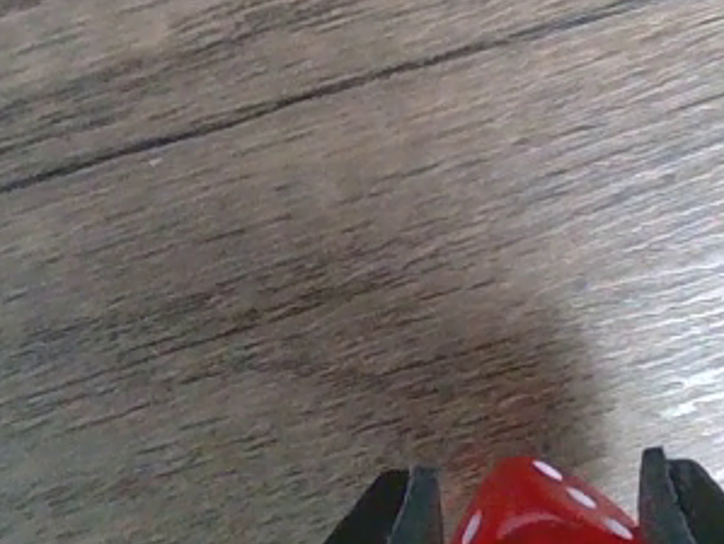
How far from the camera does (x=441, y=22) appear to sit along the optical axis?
9.8 cm

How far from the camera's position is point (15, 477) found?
109 millimetres

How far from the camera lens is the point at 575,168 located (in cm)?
10.1

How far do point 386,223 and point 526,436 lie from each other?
0.095 ft

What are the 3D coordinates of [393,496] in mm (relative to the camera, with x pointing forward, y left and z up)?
(86, -3, -20)

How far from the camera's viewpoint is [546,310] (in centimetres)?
10.4

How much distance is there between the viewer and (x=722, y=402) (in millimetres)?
106

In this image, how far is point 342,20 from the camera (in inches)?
3.86

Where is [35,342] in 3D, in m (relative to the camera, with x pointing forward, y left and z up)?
(0.106, 0.033, -0.007)

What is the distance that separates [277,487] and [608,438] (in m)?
0.037

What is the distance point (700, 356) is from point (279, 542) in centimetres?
5.1

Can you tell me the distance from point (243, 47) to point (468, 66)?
0.91 inches

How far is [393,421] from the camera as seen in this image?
107 mm

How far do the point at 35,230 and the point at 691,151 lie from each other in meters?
0.069

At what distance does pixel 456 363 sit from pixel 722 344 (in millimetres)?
31

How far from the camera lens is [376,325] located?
0.105 metres

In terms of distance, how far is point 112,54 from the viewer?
3.91 inches

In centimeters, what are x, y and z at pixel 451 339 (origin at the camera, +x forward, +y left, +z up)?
(10.5, -1.0, -0.7)
